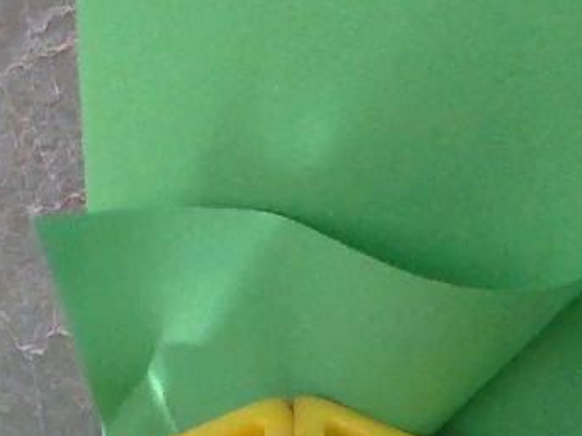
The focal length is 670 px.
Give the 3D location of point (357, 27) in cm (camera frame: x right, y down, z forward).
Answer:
(0.8, -2.4, 8.2)

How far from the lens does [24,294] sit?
0.146 m

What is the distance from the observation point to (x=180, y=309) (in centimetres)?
10.8

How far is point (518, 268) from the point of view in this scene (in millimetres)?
73

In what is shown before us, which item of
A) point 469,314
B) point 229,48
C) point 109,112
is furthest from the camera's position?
point 109,112

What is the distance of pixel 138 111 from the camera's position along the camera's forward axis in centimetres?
11.2

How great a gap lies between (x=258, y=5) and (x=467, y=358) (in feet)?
0.179

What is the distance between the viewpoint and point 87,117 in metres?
0.122

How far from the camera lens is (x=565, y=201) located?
2.71 inches

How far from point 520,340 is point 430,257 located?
1.4 cm

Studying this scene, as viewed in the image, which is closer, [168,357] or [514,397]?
[514,397]

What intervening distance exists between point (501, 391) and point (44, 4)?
110 millimetres

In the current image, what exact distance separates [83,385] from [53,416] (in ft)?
0.052

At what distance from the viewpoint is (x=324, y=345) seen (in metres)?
0.089

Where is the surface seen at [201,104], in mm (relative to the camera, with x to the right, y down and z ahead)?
(-14, -18, 102)

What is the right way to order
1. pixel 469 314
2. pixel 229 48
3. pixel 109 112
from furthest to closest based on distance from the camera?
pixel 109 112
pixel 229 48
pixel 469 314

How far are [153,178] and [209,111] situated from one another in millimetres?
18

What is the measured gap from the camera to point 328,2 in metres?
0.085

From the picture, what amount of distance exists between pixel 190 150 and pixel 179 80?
0.037 feet

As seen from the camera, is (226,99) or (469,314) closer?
(469,314)

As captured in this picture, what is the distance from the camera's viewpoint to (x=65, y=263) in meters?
0.124

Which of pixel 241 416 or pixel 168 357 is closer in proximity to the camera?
pixel 241 416

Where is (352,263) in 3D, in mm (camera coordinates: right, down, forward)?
(8, 6, 84)
